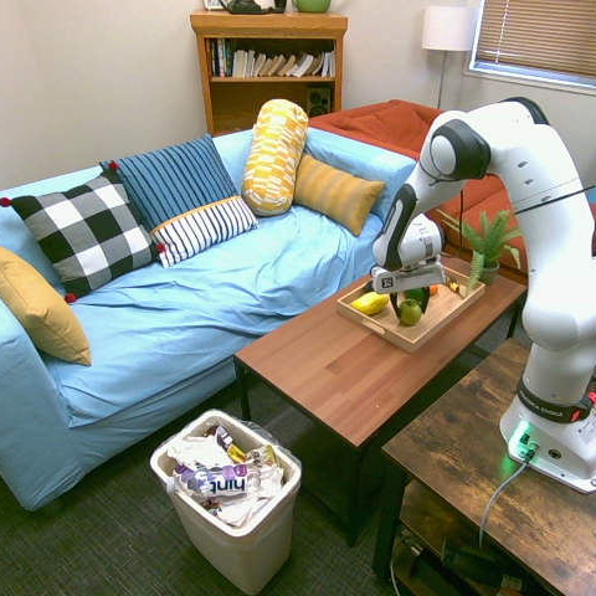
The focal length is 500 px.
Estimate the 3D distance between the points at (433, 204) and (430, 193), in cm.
3.1
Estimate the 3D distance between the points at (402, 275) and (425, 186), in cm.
36.9
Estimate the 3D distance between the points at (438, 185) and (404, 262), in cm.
22.5
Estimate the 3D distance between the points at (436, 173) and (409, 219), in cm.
12.0
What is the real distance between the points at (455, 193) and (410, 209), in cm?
9.8
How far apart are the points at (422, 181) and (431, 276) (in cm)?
38.9
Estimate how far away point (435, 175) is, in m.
1.015
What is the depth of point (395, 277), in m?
1.369
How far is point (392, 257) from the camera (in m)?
1.173
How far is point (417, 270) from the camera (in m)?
1.361
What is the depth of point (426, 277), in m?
1.374
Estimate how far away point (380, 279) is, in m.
1.365
